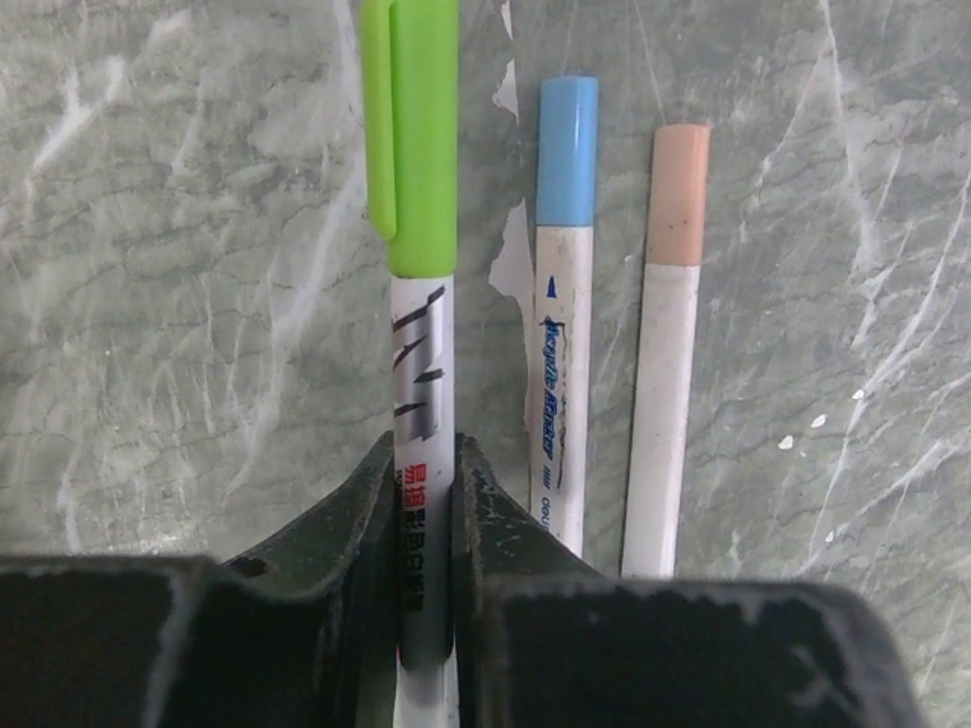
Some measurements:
Question: Is the green cap inside 2 in of the manipulator's finger tips?
Answer: no

